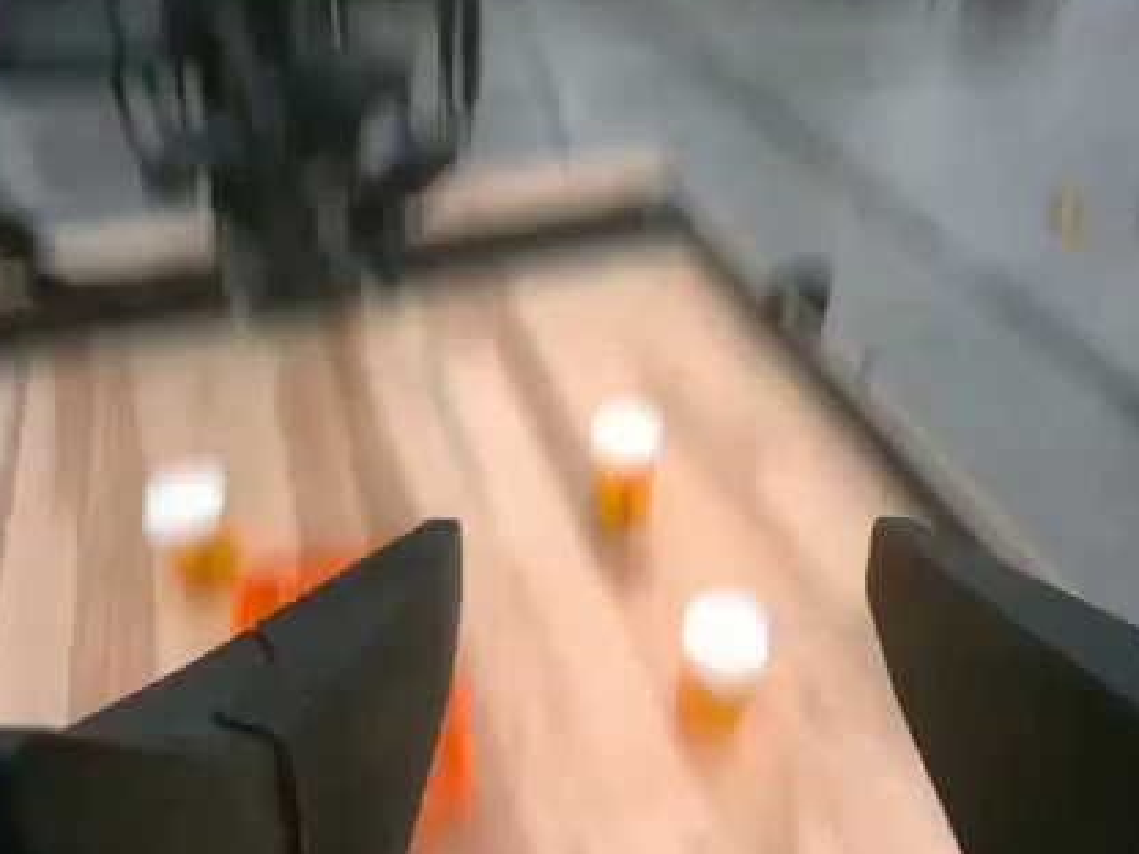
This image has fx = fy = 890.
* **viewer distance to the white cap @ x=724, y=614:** 46 cm
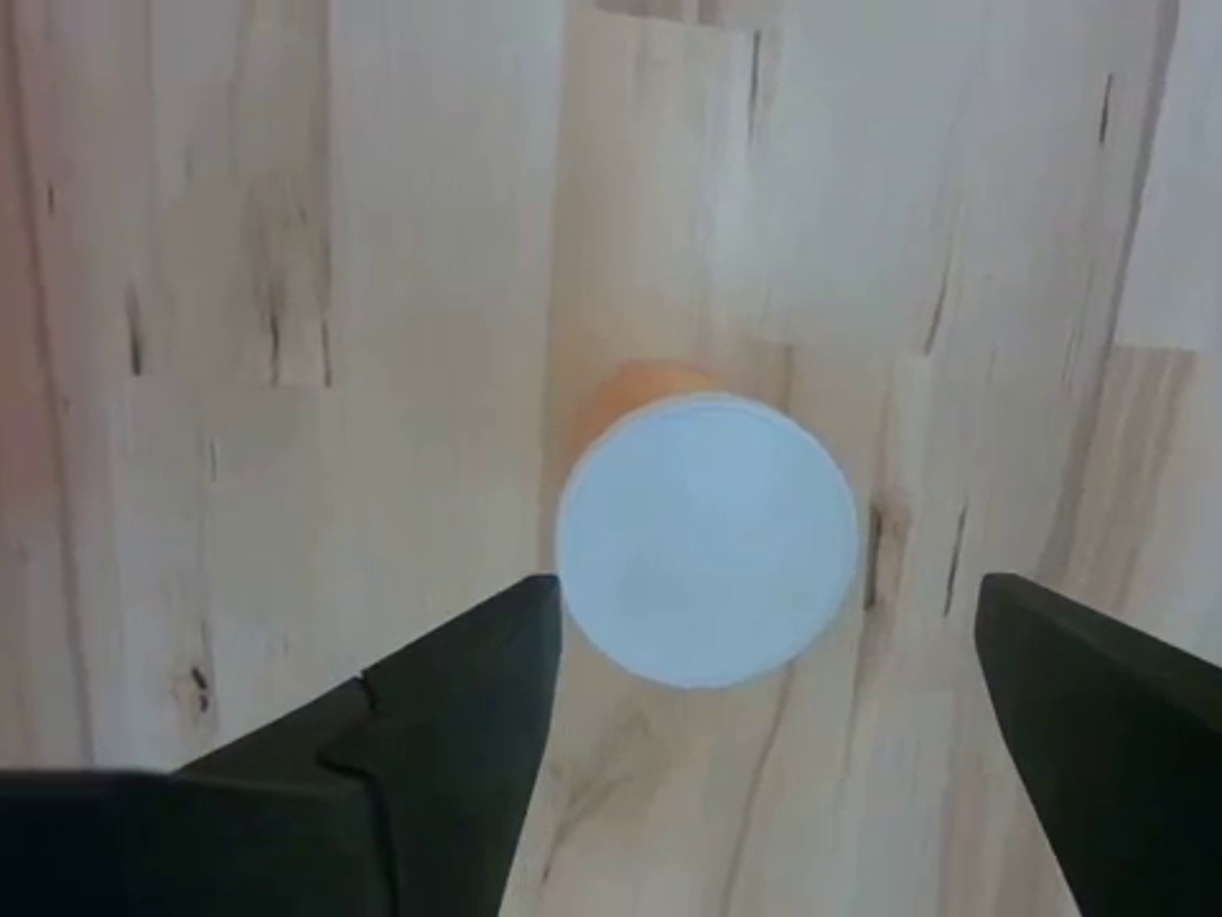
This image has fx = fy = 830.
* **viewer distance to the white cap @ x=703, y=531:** 12 cm
